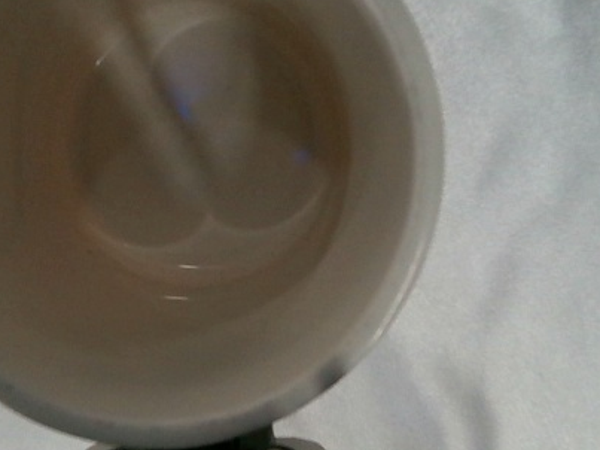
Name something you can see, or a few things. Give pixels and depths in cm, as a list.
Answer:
- off-white cylindrical mug (145, 137): 16.1 cm

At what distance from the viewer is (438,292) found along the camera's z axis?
0.659 feet

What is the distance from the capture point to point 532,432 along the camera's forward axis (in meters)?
0.21

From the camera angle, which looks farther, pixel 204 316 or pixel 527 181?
pixel 527 181

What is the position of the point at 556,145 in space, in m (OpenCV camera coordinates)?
(0.083, -0.026, 0.194)

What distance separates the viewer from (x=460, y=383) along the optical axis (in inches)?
8.18

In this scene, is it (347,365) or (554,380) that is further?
(554,380)

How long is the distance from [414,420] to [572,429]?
0.06m

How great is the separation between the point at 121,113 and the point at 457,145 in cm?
10.7

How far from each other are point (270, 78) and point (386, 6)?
0.132 feet

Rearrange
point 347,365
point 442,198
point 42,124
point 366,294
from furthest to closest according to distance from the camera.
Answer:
point 442,198 > point 366,294 > point 42,124 > point 347,365

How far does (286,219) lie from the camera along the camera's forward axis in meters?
0.17

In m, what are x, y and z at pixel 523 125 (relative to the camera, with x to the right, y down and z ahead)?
(0.072, -0.032, 0.192)

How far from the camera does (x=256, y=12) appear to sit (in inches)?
6.17

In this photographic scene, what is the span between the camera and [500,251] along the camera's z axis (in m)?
0.20

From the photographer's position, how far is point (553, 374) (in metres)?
0.21

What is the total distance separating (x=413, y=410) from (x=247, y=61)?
13.2 centimetres

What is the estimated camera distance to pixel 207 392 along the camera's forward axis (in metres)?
0.11
